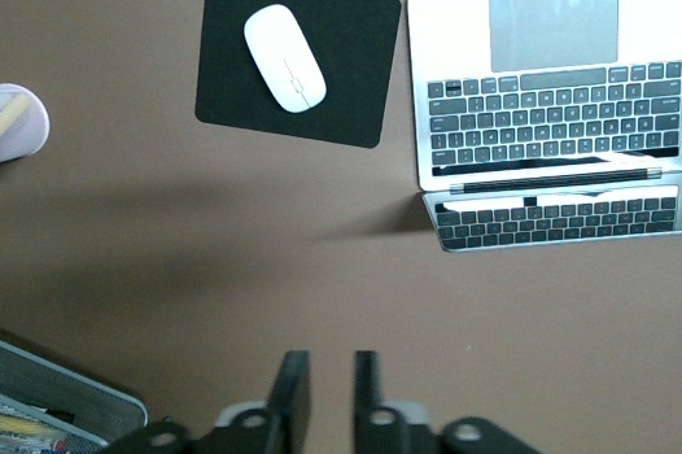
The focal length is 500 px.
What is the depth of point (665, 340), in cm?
60.5
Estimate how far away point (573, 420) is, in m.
0.631
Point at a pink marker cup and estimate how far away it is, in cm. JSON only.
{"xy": [22, 127], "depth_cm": 52.4}
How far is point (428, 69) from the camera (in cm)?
53.6
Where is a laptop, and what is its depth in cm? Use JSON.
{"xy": [555, 70], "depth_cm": 53.5}
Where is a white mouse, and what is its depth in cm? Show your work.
Pixel: (283, 57)
Edges: (260, 9), (307, 109)
Apparent size = √((307 - 260)² + (109 - 9)²) = 110 px
Real size ≈ 11.2 cm
Distance from the camera = focal length × real size / apparent size = 500 × 11.2 / 110 = 50.9 cm
